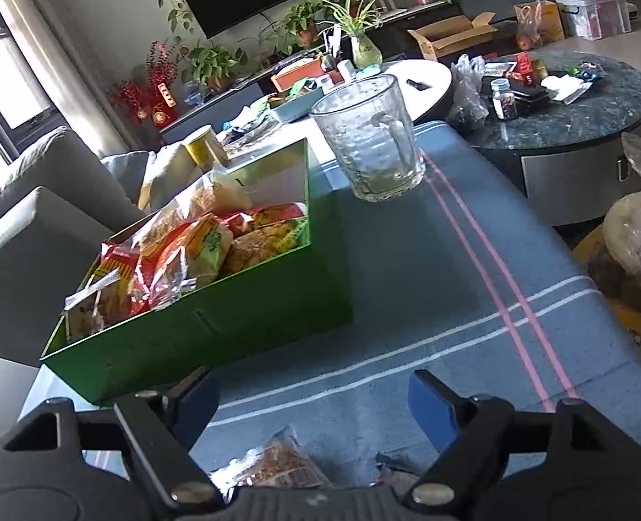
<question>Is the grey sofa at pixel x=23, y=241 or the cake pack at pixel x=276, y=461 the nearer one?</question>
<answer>cake pack</answer>
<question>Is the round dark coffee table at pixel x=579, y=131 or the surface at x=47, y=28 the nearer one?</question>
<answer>round dark coffee table at pixel x=579, y=131</answer>
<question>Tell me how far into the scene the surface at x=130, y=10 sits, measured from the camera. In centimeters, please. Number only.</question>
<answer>200.9</answer>
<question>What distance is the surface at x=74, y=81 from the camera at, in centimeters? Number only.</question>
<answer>191.1</answer>
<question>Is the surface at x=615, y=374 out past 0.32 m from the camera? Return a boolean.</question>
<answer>false</answer>
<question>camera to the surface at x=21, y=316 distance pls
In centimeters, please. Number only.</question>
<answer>69.4</answer>
